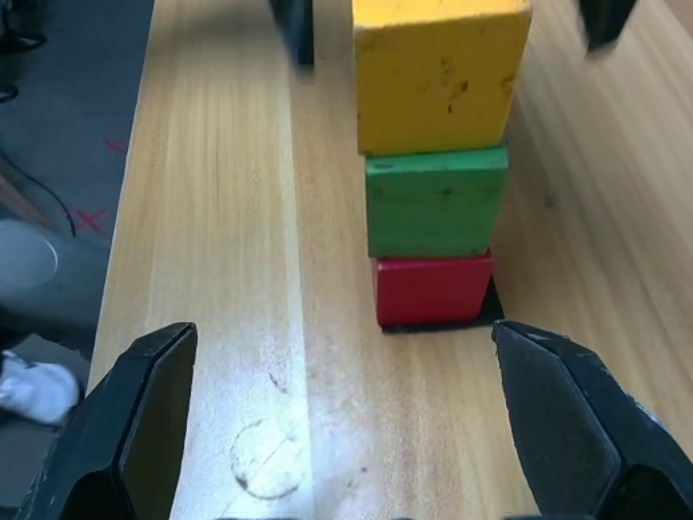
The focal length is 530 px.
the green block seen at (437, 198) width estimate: 39 millimetres.
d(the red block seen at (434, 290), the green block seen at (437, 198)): 45 millimetres.
